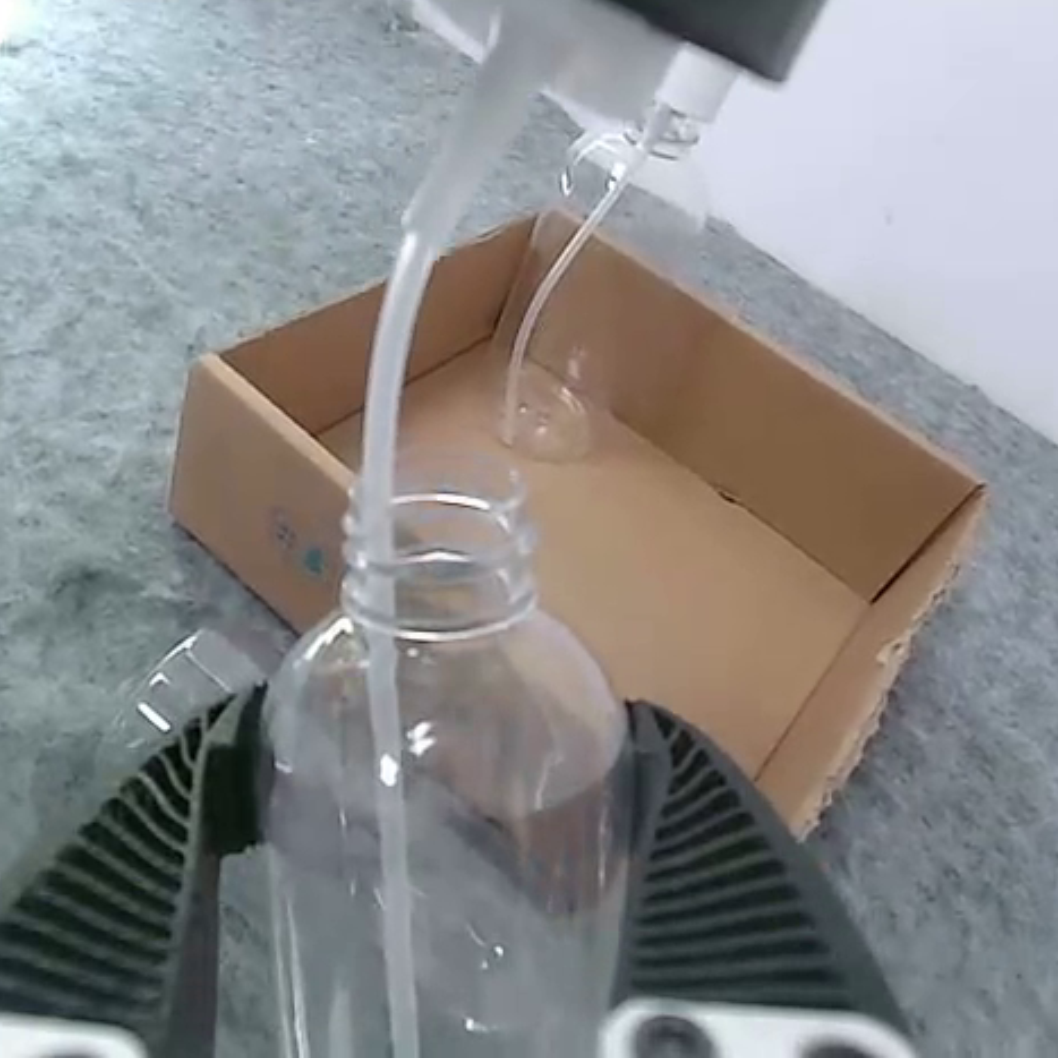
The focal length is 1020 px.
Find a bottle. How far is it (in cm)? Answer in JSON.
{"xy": [515, 775], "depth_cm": 10.8}
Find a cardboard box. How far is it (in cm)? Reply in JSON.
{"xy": [755, 538], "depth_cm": 29.4}
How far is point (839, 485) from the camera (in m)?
0.277
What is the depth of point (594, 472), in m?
0.294
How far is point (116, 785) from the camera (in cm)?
10.3
